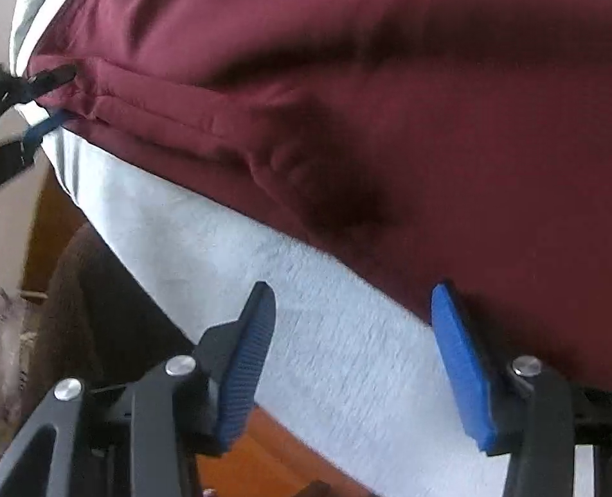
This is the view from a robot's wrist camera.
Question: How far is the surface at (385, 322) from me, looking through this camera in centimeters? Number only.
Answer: 15.7

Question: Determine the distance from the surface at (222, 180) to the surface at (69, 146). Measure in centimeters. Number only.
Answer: 27.9

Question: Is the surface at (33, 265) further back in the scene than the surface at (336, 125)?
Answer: yes

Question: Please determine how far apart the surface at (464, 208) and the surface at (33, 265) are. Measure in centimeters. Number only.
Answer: 193.9

